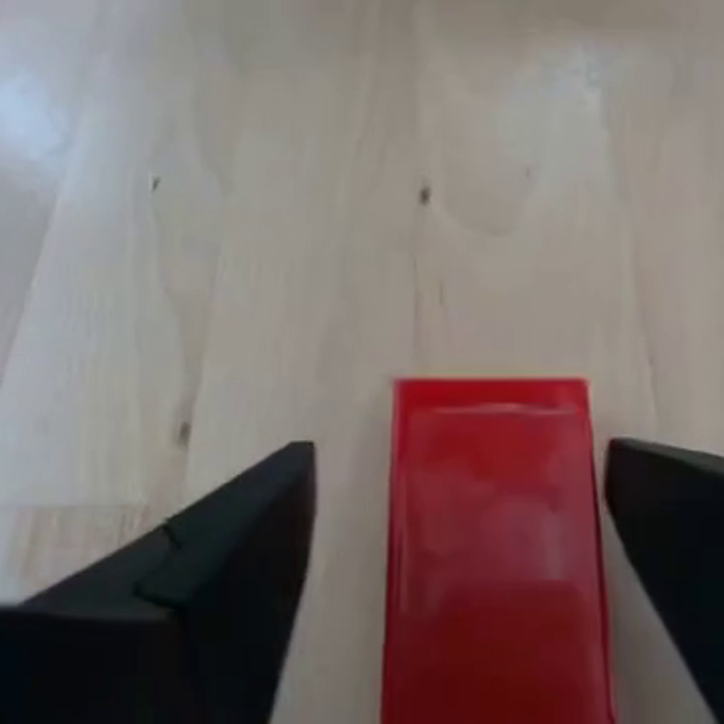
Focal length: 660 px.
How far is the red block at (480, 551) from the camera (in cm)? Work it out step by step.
True span ≈ 3.3 cm
Edges: (389, 551), (600, 551)
Span in the image = 600 − 389 = 211 px
Depth = focal length × true span ÷ span in the image = 660 × 3.3 ÷ 211 = 10.3 cm
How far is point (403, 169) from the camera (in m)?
0.162
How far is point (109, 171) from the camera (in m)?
0.174
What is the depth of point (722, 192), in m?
0.148
